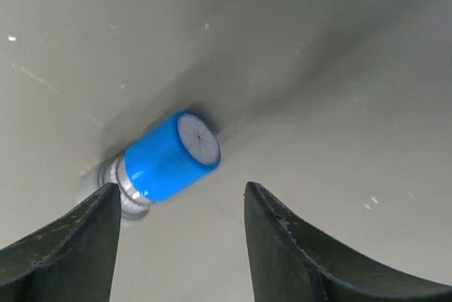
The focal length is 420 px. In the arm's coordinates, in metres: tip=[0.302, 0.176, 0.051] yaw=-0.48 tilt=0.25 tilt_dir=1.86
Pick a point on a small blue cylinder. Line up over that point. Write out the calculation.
Small blue cylinder: at (162, 167)
Going straight down, the gripper lands at: (188, 168)
Gap right in the picture ≈ -0.009 m
Gap up in the picture ≈ -0.001 m
Picture right, in the arm's axes = (cos(yaw), sin(yaw)) = (cos(-0.48), sin(-0.48)) = (0.887, -0.462)
Picture up, in the arm's axes = (-sin(yaw), cos(yaw)) = (0.462, 0.887)
Move = gap right × picture right + gap up × picture up = -0.009 × (0.887, -0.462) + (-0.001) × (0.462, 0.887) = (-0.008, 0.003) m
Target = tip + move = (0.302, 0.176) + (-0.008, 0.003) = (0.294, 0.179) m
Distance to move = √((-0.008)² + 0.003²) = 0.009 m
Lined up to begin with (within 0.02 m)? 0.009 < 0.02, so yes
